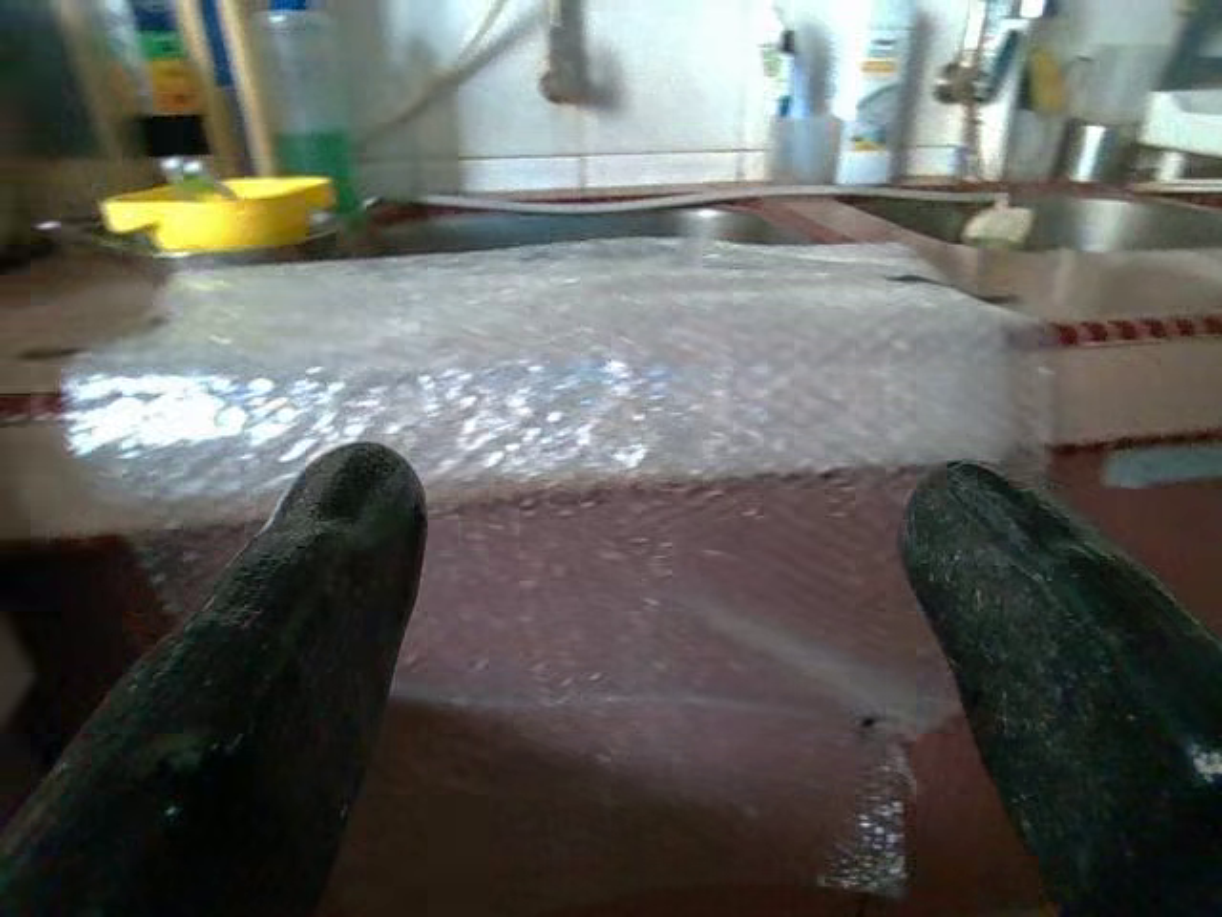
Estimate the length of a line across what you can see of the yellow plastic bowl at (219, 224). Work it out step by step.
Physical size ≈ 3.6 cm
Edge pixels: (217, 196), (222, 251)
Size in the image = sqrt((222 - 217)^2 + (251 - 196)^2) = 55 px
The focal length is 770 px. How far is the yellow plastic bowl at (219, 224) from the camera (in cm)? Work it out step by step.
Depth = focal length * physical size / size in the image = 770 * 3.6 / 55 = 50.4 cm
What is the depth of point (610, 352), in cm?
38.5
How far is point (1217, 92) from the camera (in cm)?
92.6
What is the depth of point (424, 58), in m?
0.816
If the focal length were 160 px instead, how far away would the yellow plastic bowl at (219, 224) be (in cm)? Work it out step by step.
Depth = focal length * physical size / size in the image = 160 * 3.6 / 55 = 10.5 cm
